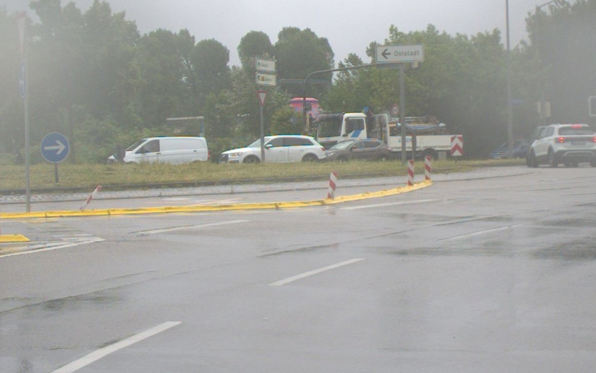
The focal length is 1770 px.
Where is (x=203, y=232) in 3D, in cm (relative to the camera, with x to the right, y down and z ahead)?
(-126, 61, 2355)

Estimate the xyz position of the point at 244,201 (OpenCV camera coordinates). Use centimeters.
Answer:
(-95, 27, 3115)

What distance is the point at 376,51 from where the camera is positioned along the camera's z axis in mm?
45735

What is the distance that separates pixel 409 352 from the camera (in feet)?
150

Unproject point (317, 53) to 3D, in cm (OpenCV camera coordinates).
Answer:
(52, -342, 4565)

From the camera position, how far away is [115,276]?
56.2 feet

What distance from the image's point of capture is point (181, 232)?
917 inches

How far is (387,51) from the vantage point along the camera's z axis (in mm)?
45416

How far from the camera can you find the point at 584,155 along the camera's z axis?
62873 mm

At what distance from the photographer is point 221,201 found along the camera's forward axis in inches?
1226

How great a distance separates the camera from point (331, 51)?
150ft

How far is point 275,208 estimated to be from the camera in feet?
95.1
